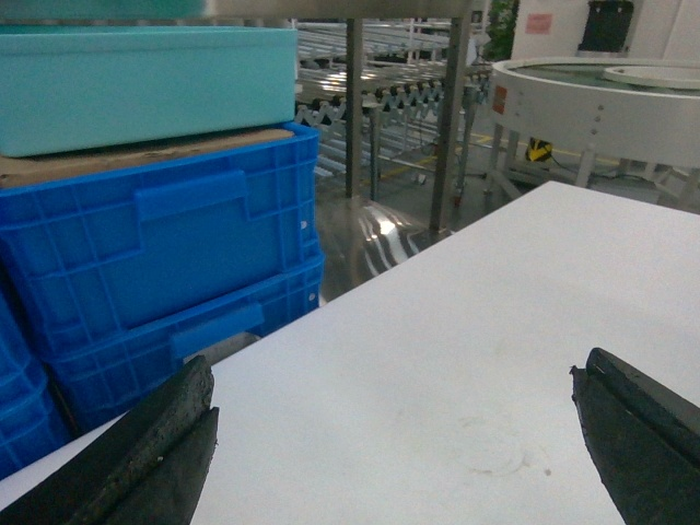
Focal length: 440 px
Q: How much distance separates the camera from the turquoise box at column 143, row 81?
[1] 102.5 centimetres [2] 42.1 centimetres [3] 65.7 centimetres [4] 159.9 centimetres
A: [2]
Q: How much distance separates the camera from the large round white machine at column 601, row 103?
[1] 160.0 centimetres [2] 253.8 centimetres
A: [1]
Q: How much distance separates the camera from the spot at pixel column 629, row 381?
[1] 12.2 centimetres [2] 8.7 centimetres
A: [2]
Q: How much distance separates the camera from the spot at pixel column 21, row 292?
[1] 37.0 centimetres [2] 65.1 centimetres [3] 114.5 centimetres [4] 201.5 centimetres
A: [1]
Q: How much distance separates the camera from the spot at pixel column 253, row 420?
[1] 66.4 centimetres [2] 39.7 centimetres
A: [2]
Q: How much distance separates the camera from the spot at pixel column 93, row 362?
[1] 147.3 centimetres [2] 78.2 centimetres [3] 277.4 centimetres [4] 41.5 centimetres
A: [4]
